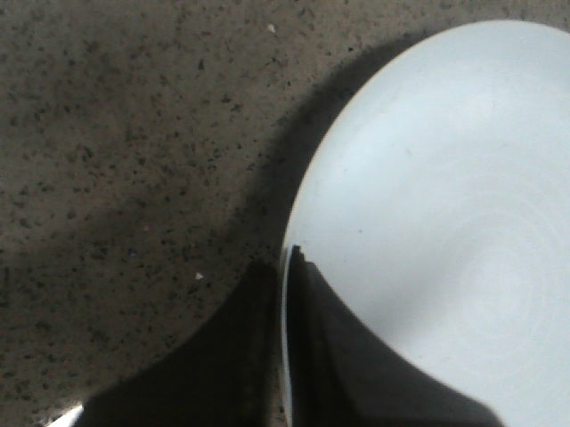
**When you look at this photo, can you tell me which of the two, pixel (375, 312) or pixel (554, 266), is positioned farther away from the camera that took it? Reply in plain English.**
Pixel (554, 266).

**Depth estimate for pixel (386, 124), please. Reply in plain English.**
Estimated at 15.5 cm.

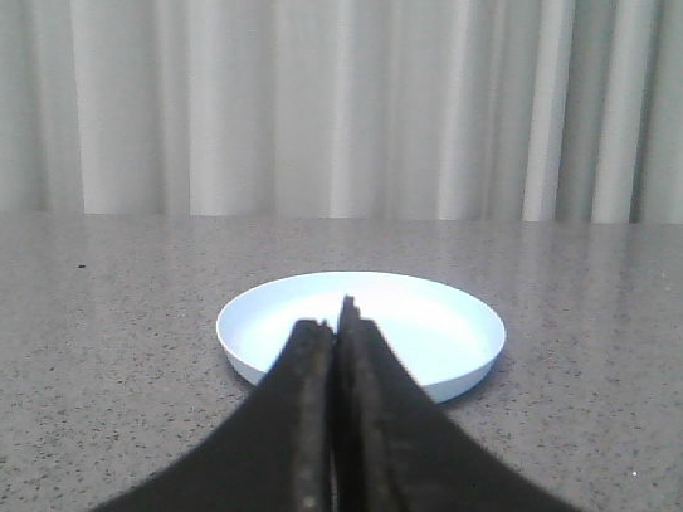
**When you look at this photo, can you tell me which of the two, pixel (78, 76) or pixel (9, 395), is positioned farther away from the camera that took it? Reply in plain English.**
Pixel (78, 76).

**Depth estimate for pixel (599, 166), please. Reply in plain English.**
Estimated at 75.6 cm.

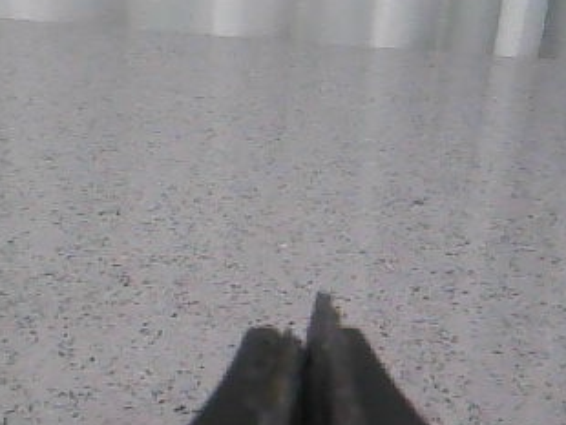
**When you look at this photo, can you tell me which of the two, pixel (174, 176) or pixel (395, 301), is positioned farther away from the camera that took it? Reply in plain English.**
Pixel (174, 176).

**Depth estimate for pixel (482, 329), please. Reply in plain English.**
Estimated at 32.1 cm.

